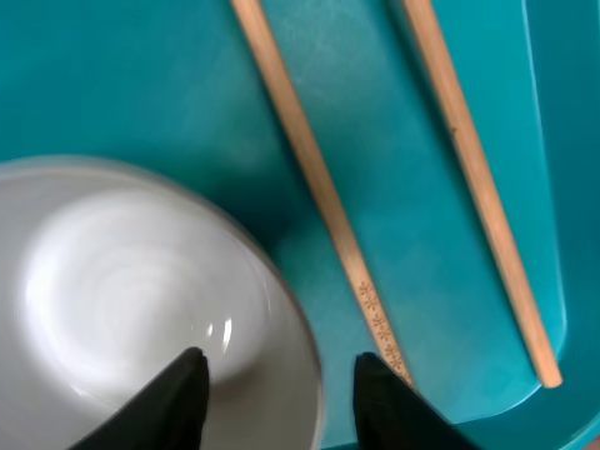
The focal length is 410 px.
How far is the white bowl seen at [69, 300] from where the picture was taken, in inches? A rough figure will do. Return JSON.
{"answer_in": 5}
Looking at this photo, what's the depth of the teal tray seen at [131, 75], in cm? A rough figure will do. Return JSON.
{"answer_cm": 13}
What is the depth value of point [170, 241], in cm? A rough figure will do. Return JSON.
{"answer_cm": 13}
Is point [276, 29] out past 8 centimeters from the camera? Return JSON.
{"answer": true}
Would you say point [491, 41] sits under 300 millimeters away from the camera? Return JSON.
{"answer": true}
